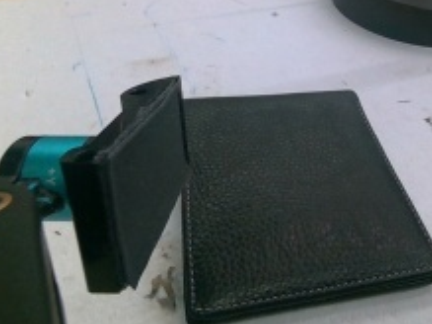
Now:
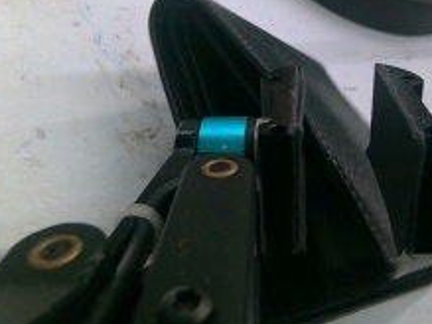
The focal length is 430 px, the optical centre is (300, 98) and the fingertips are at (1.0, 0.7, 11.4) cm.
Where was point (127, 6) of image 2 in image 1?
[213, 63]
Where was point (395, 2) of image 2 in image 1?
out of view
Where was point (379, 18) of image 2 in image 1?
out of view
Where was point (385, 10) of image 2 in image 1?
out of view
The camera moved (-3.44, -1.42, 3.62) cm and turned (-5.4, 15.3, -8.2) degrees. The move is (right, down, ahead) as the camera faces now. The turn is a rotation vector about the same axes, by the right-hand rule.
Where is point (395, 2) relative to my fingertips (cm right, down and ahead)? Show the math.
Same point in image 1: out of view, so can't triangulate
Estimated depth ≈ 28.7 cm
Right of the camera = (x - centre x) * depth / focal length = (395 - 300) * 28.7 / 430 = 6.3 cm
Down from the camera = (y - centre y) * depth / focal length = (2 - 98) * 28.7 / 430 = -6.4 cm
From the fingertips = (right, down, depth) - fingertips = (6.3, -6.4, 28.7) - (1.0, 0.7, 11.4) = (5.3, -7.1, 17.3) cm
Between the fingers? no
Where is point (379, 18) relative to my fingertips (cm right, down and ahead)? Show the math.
Same point in image 1: out of view, so can't triangulate
Estimated depth ≈ 29.5 cm
Right of the camera = (x - centre x) * depth / focal length = (379 - 300) * 29.5 / 430 = 5.4 cm
Down from the camera = (y - centre y) * depth / focal length = (18 - 98) * 29.5 / 430 = -5.5 cm
From the fingertips = (right, down, depth) - fingertips = (5.4, -5.5, 29.5) - (1.0, 0.7, 11.4) = (4.4, -6.2, 18.1) cm
Between the fingers? no
